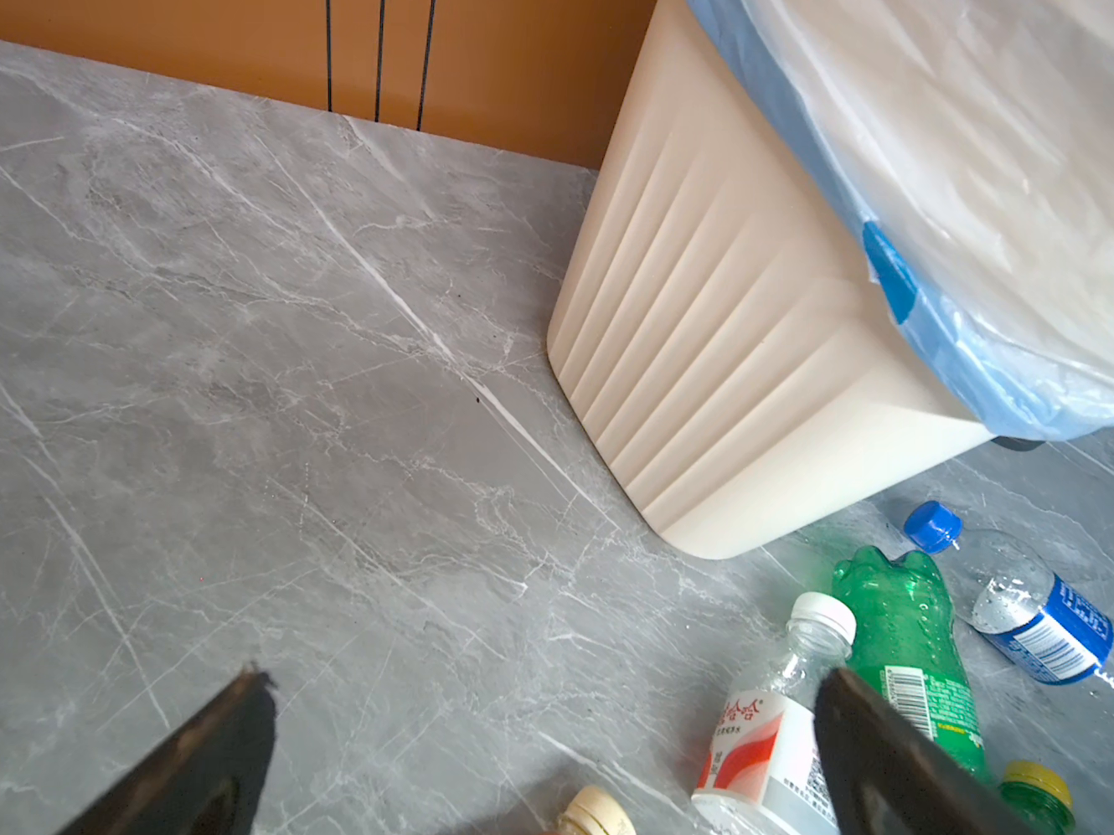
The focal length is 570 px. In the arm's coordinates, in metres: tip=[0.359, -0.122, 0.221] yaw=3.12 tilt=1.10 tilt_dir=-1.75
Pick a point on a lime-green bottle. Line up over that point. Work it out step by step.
Lime-green bottle: at (905, 652)
Spot straight below the gripper: (404, 770)
Offset right in the picture ~ 0.253 m
Offset up in the picture ~ 0.048 m
Picture right, in the arm's axes = (cos(yaw), sin(yaw)) = (cos(3.12), sin(3.12)) = (-1.000, 0.022)
Picture up, in the arm's axes = (-sin(yaw), cos(yaw)) = (-0.022, -1.000)
Move = offset right * picture right + offset up * picture up = 0.253 * (-1.000, 0.022) + 0.048 * (-0.022, -1.000) = (-0.254, -0.042) m
Goal = tip + move = (0.359, -0.122) + (-0.254, -0.042) = (0.105, -0.164) m
Distance to move = sqrt((-0.254)**2 + (-0.042)**2) = 0.257 m
Lined up before moving (within 0.02 m)? 0.257 >= 0.02, so no
